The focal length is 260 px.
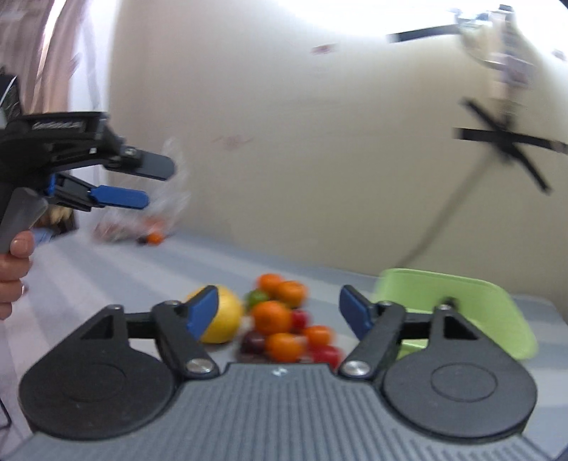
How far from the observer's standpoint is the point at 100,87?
65.1 cm

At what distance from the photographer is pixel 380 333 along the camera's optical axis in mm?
74

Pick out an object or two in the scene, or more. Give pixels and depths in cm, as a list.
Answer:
- green tray (462, 301): 27.6 cm

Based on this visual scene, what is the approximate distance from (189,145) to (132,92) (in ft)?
1.13

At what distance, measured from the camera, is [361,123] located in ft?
1.27

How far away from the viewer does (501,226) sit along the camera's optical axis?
30.9 centimetres

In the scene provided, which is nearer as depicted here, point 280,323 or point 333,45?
point 280,323

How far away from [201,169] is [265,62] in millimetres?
276

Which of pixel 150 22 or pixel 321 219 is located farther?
pixel 150 22

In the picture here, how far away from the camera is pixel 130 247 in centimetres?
41.6

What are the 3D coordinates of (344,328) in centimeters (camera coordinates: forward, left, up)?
(25.1, -6.7, -10.1)

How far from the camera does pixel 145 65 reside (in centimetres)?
59.5

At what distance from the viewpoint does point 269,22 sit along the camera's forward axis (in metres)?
0.40

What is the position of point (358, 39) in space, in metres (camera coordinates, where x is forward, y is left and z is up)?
(0.344, -0.132, 0.318)

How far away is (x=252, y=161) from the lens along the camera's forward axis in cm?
50.5

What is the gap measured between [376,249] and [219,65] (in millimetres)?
493

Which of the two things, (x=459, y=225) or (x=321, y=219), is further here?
(x=321, y=219)

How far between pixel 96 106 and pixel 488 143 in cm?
104.5
